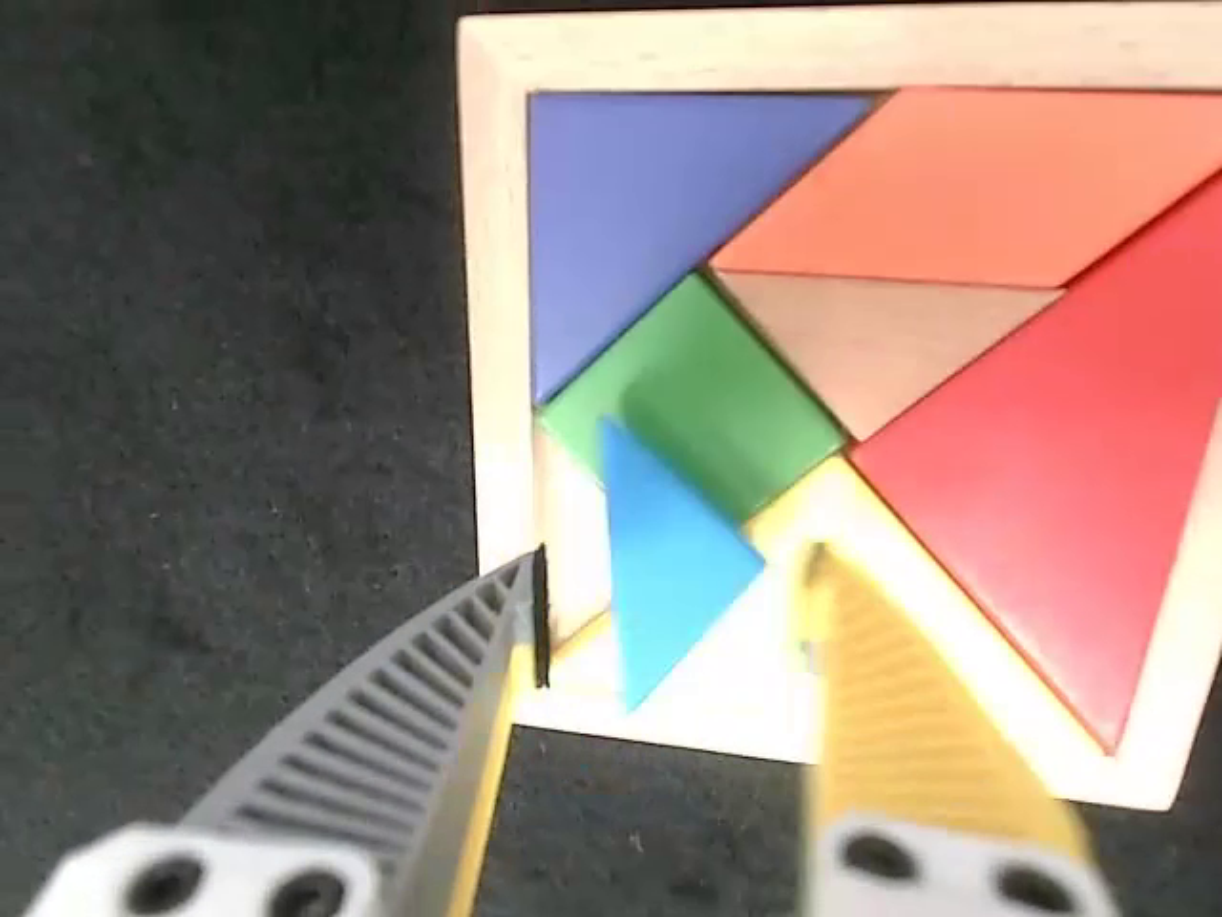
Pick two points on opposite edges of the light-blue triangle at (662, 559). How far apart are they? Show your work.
Physical size ≈ 2.1 cm
Opposite edges: (609, 564), (756, 553)
Size in pixels = √((756 − 609)² + (564 − 553)²) = 147 px
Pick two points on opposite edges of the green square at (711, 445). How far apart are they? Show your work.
Physical size ≈ 3.5 cm
Opposite edges: (616, 341), (766, 504)
Size in pixels = √((766 − 616)² + (504 − 341)²) = 222 px
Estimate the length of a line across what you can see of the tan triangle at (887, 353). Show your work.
Physical size ≈ 2.1 cm
Opposite edges: (884, 422), (892, 281)
Size in pixels = √((892 − 884)² + (422 − 281)²) = 141 px
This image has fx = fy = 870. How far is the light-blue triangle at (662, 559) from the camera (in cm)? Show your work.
Distance = focal length × physical size ÷ size in pixels = 870 × 2.1 ÷ 147 = 12.4 cm
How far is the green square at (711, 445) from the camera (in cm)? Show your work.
Distance = focal length × physical size ÷ size in pixels = 870 × 3.5 ÷ 222 = 13.7 cm
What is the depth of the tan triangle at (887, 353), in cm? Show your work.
Distance = focal length × physical size ÷ size in pixels = 870 × 2.1 ÷ 141 = 13.0 cm
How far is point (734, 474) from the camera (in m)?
0.138
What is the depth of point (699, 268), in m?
0.131
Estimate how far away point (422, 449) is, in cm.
15.4
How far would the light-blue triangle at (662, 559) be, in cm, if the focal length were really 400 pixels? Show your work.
Distance = focal length × physical size ÷ size in pixels = 400 × 2.1 ÷ 147 = 5.7 cm
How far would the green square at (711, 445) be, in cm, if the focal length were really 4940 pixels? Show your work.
Distance = focal length × physical size ÷ size in pixels = 4940 × 3.5 ÷ 222 = 77.9 cm
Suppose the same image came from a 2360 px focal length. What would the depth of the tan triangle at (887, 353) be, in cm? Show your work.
Distance = focal length × physical size ÷ size in pixels = 2360 × 2.1 ÷ 141 = 35.1 cm
